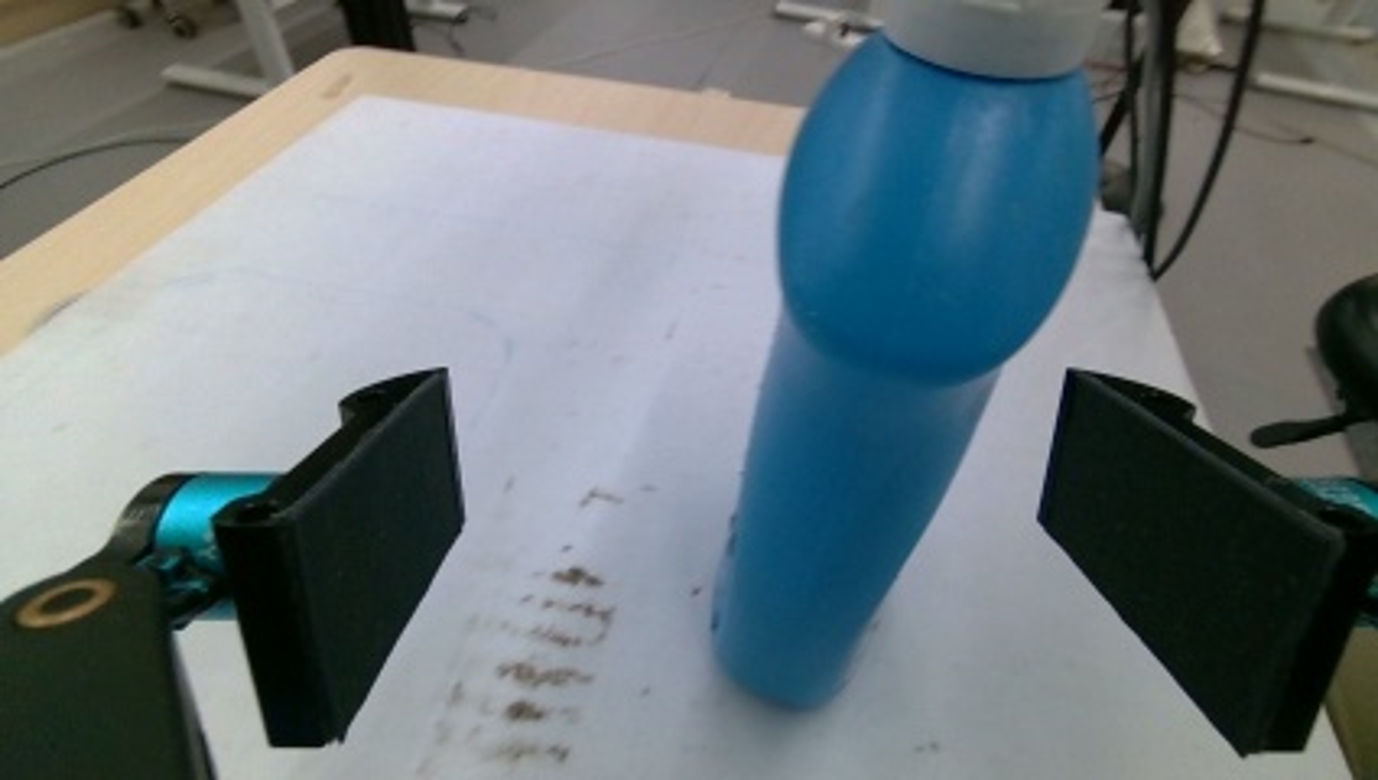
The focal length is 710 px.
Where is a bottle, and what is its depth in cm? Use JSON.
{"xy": [940, 170], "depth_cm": 10.2}
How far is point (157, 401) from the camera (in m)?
0.28
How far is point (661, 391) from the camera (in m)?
0.30
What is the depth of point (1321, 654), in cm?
6.4
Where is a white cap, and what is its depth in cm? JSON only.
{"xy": [1005, 40], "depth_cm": 9.7}
